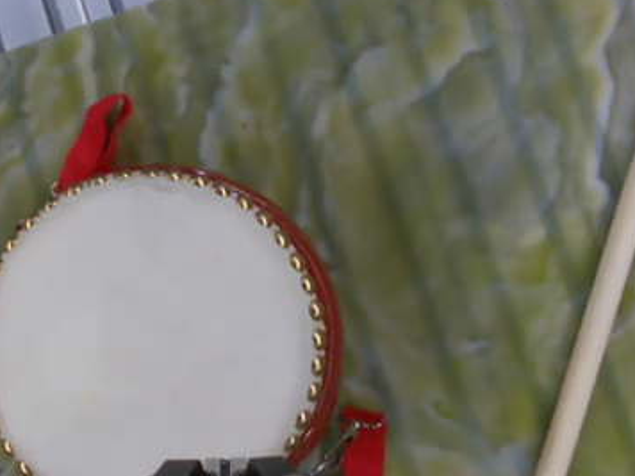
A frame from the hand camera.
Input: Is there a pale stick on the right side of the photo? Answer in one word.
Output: Yes
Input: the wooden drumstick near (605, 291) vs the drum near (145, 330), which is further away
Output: the wooden drumstick
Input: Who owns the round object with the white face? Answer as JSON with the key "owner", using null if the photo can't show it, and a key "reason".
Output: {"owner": null, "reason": "The photo doesn't show who owns it."}
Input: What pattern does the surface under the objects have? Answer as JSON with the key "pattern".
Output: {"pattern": "marbled, with green and whitish patches"}
